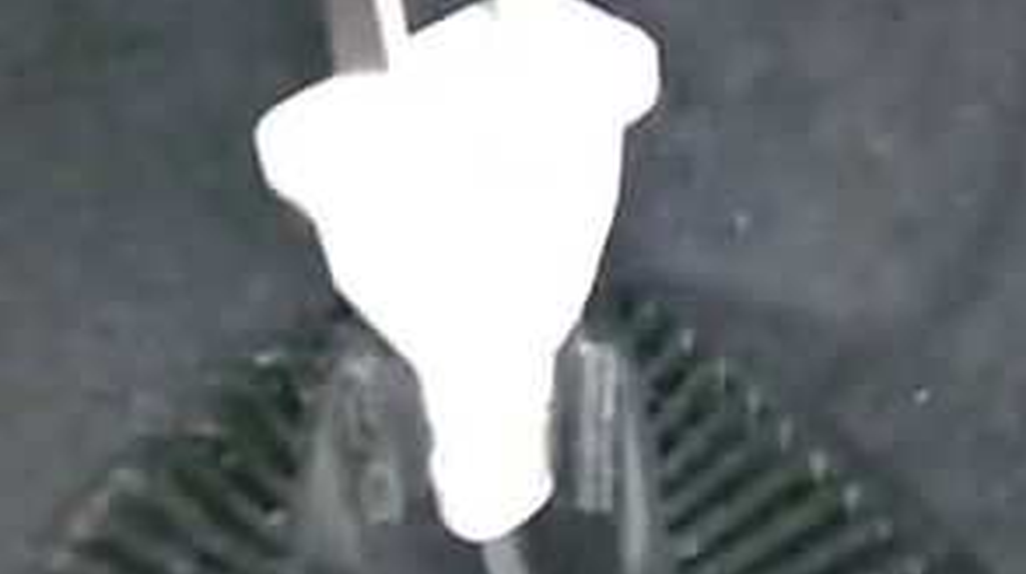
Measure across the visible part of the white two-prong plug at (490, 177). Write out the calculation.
Real span ≈ 2.5 cm
Endpoints: (328, 262), (661, 89)
Span in pixels = sqrt((661 - 328)^2 + (262 - 89)^2) = 375 px
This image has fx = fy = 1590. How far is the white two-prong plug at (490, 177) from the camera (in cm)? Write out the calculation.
Distance from the camera = focal length * real span / span in pixels = 1590 * 2.5 / 375 = 10.6 cm
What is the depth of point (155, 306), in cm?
11.8
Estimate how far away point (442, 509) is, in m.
0.124
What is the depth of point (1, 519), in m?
0.130
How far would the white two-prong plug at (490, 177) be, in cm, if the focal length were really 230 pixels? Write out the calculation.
Distance from the camera = focal length * real span / span in pixels = 230 * 2.5 / 375 = 1.5 cm
